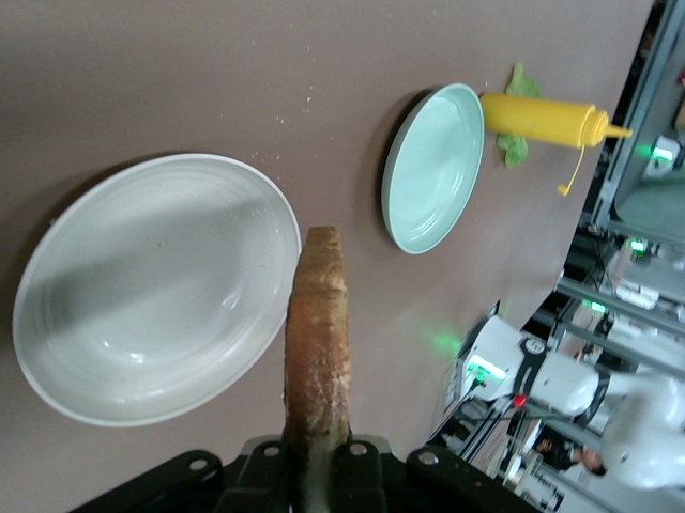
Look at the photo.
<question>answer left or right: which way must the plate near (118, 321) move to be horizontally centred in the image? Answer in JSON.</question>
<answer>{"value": "right"}</answer>
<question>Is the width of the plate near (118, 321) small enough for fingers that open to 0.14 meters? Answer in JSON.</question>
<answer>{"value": false}</answer>
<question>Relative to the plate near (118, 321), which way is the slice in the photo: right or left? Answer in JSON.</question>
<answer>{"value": "right"}</answer>
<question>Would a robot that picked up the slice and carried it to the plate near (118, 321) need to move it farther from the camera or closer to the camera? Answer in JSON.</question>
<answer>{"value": "farther"}</answer>
